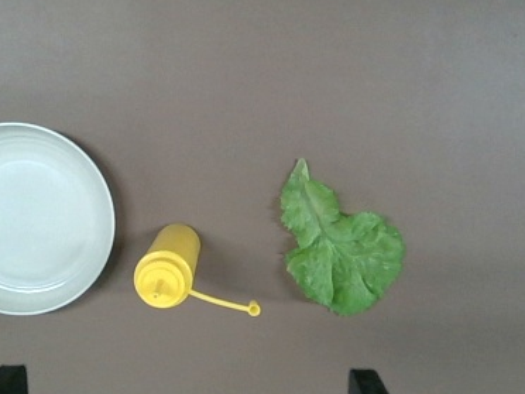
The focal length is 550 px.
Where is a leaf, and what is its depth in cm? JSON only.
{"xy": [343, 245], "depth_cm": 56.0}
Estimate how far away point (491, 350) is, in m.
0.60
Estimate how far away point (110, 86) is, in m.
0.56
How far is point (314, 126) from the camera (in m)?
0.57
